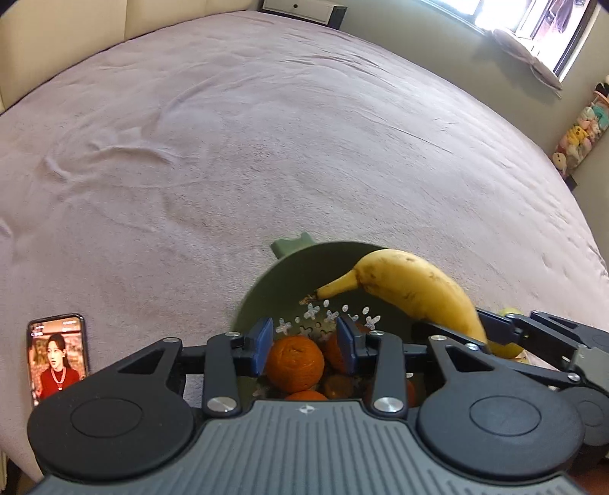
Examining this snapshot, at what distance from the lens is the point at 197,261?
26.3 centimetres

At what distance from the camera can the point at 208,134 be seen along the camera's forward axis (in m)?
0.378

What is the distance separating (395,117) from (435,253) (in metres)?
0.393

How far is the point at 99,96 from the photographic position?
1.251 ft

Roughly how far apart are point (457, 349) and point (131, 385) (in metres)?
0.102

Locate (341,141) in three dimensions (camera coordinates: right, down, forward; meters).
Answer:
(0.060, -0.193, 0.456)

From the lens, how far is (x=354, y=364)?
0.101 metres

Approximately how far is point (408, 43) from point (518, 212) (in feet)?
5.839

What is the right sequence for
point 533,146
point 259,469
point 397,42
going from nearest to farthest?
point 259,469 → point 533,146 → point 397,42

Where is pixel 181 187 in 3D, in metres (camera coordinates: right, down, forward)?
(-0.148, -0.080, 0.309)

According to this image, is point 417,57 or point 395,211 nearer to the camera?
point 395,211

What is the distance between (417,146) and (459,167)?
113 millimetres

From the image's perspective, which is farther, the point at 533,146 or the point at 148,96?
the point at 533,146

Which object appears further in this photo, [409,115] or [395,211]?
[409,115]

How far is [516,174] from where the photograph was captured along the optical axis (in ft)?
2.198

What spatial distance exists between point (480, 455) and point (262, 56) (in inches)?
33.34

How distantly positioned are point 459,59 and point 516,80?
504 mm

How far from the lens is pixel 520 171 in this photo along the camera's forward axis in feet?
2.319

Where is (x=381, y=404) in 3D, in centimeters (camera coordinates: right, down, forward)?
(1.8, 3.7, 6.1)

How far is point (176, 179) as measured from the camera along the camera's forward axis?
31.3 cm

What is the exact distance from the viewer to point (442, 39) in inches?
56.48

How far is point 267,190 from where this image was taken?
0.342m

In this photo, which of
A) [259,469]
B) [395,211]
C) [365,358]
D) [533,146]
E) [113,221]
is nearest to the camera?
[259,469]
